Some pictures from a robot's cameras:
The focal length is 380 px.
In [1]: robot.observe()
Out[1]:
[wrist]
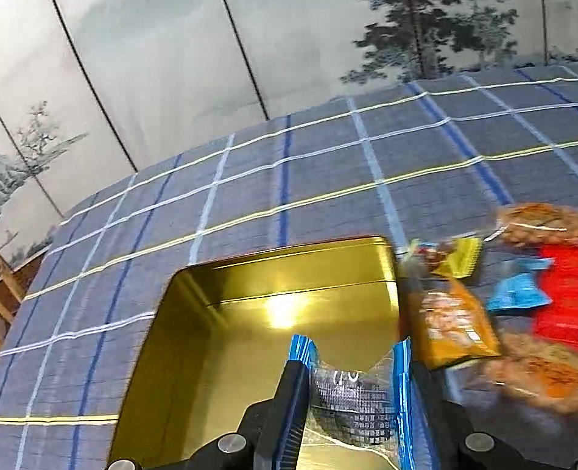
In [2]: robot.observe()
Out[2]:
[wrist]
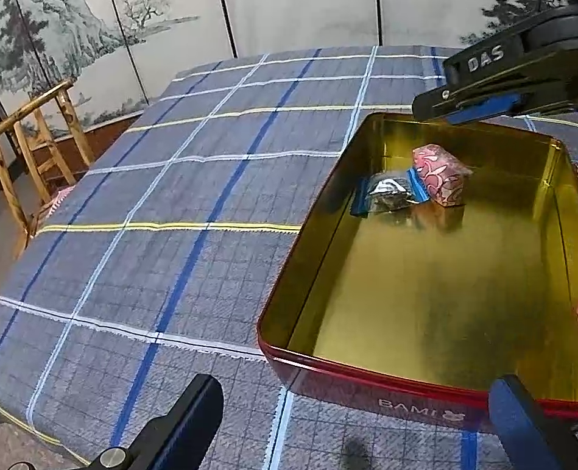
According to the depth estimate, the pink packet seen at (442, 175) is 26.6 centimeters from the camera.
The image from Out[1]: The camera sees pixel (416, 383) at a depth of 9.5 centimeters.
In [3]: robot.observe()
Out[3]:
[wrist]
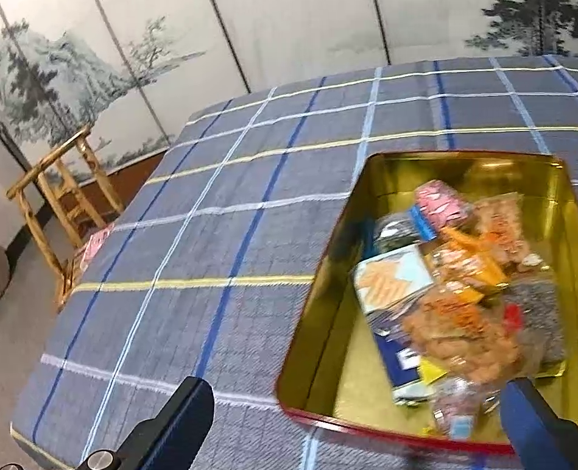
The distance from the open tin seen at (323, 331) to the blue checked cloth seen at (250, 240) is 15.4 centimeters.
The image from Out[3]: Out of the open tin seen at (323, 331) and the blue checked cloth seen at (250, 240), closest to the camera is the open tin.
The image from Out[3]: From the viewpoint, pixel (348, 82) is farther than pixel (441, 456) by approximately 44.7 centimeters.
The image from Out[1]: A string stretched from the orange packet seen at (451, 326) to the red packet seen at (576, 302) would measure 9.3 centimeters.
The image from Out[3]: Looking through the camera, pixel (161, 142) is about 159.5 centimeters away.
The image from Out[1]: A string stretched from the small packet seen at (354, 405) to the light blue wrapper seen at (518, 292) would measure 15.5 centimeters.
